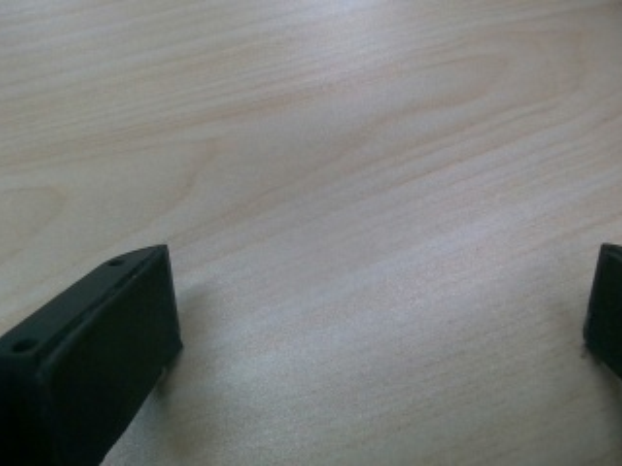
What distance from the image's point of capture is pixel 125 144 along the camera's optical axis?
0.421ft

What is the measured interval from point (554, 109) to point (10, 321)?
0.16 m

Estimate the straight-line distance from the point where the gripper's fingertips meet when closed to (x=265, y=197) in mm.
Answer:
34

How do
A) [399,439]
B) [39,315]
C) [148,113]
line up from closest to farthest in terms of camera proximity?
[39,315]
[399,439]
[148,113]

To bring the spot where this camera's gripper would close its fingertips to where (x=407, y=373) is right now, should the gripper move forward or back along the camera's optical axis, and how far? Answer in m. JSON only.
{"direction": "back", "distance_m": 0.018}

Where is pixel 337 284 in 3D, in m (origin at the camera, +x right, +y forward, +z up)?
(0.007, 0.105, -0.013)

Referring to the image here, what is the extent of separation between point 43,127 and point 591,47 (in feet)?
0.59

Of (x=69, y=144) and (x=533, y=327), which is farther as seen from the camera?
(x=69, y=144)

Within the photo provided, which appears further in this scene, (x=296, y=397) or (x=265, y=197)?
(x=265, y=197)

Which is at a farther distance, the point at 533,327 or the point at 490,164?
the point at 490,164

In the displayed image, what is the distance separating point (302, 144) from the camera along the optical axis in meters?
0.12

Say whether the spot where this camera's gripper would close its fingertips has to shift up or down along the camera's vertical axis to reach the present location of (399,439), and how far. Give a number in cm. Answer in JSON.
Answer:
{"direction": "down", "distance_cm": 3.7}

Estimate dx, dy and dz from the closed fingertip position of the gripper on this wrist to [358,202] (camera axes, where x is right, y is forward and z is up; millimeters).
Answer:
(-4, 2, 16)

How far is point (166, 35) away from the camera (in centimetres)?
14.8

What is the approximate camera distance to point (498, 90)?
0.426ft

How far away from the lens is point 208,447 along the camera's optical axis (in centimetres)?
9.1

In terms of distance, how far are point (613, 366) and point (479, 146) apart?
2.66 inches

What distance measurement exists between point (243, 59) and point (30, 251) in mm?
85

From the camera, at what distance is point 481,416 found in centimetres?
8.9

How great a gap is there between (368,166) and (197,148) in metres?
0.05

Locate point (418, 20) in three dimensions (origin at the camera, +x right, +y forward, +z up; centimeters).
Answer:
(3.8, 14.6, 7.5)

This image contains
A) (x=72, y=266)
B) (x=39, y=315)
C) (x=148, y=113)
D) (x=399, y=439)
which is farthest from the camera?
(x=148, y=113)

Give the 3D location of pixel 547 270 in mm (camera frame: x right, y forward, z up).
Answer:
(60, 103, -10)

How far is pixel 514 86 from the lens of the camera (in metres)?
0.13

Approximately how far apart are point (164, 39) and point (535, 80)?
125 mm

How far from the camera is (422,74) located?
134 mm

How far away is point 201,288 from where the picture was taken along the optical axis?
0.11 metres
